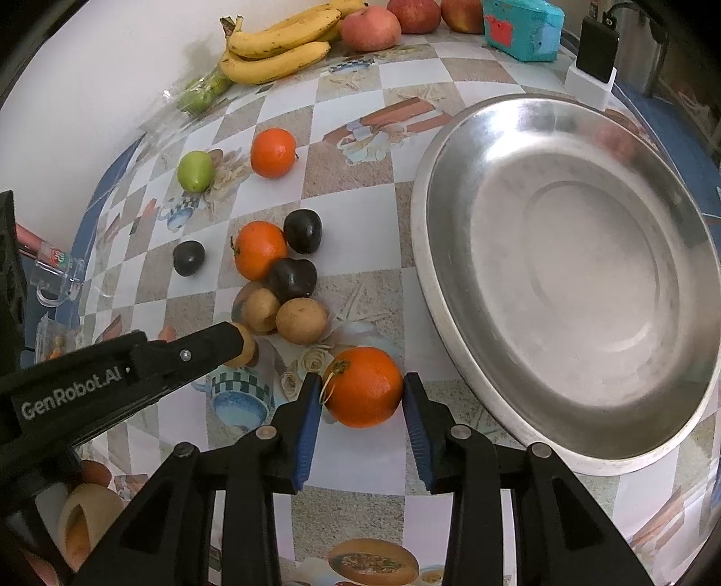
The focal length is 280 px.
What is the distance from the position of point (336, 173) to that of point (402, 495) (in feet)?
0.678

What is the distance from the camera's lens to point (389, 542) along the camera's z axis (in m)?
0.111

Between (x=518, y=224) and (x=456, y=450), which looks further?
(x=518, y=224)

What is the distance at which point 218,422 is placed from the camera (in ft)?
0.512

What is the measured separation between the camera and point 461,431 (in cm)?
7.7

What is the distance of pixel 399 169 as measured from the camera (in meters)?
0.167

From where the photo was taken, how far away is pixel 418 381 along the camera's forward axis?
4.34 inches

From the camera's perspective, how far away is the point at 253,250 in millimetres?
146

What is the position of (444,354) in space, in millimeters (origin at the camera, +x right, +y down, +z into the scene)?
(43, 22, 133)

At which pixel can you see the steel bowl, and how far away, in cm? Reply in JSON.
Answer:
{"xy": [572, 280], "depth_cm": 12.1}

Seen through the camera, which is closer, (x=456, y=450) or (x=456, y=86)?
(x=456, y=450)

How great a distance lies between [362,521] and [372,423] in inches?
2.67

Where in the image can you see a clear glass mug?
(56, 270)

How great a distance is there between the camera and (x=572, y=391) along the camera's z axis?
0.354 ft

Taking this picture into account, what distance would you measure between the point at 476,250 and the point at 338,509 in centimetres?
16.3

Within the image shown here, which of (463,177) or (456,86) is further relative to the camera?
(456,86)

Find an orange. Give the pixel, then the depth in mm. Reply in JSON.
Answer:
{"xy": [260, 250], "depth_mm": 146}

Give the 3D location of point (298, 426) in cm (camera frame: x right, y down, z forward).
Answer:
(-2.0, 3.8, 8.2)

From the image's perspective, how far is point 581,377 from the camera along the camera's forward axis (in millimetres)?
108

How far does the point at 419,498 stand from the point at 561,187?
207 millimetres
